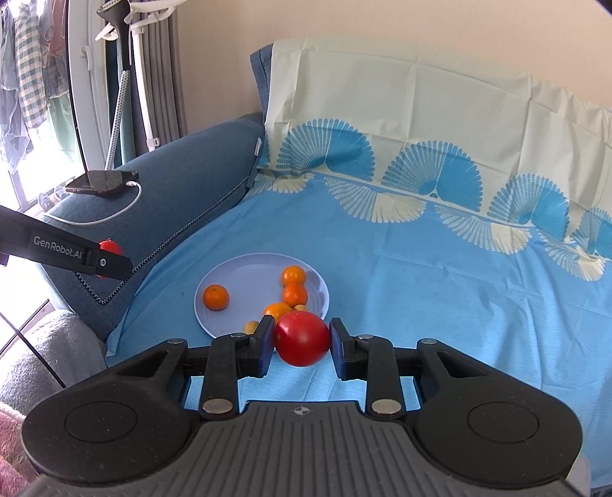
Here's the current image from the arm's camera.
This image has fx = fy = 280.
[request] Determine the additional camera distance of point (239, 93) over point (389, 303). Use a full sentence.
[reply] Measured from the camera, point (239, 93) sits behind point (389, 303) by 46.6 cm.
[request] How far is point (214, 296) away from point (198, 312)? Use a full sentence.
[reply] The direct distance between point (214, 296) and point (198, 312) works out to 3.4 cm.
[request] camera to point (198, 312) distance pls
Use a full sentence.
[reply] The camera is separated from point (198, 312) by 37.0 cm.
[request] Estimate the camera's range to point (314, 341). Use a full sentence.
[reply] Point (314, 341) sits 12.6 cm from the camera.
